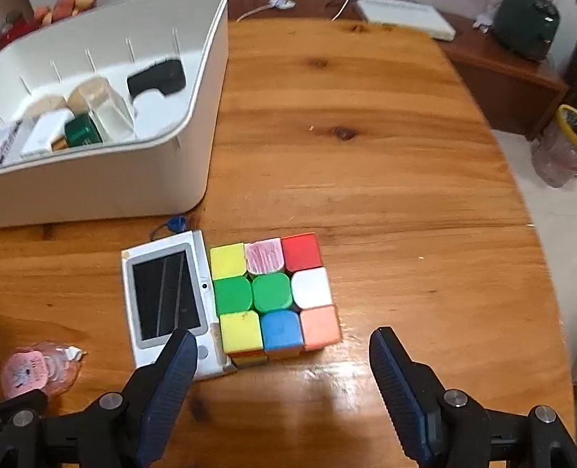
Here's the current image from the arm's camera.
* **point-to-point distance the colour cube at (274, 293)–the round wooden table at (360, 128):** 18.5 centimeters
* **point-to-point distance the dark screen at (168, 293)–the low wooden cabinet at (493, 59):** 124.7 centimeters
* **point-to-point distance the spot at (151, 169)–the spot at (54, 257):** 12.8 centimeters
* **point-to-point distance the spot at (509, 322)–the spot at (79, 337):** 30.3 centimeters
